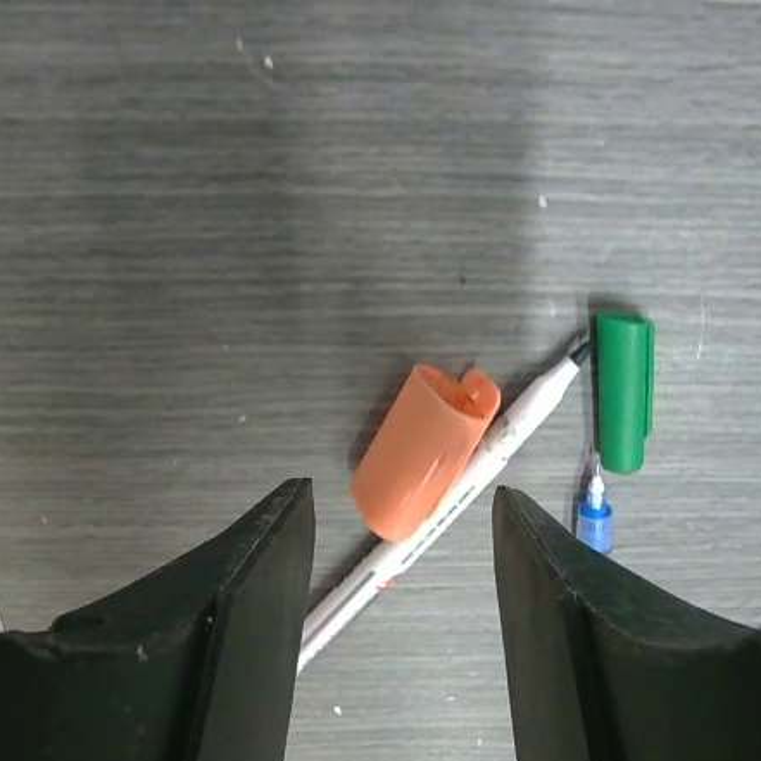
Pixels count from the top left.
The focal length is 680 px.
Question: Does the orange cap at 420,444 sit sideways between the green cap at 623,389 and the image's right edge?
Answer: no

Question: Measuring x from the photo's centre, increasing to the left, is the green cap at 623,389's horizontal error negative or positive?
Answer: negative

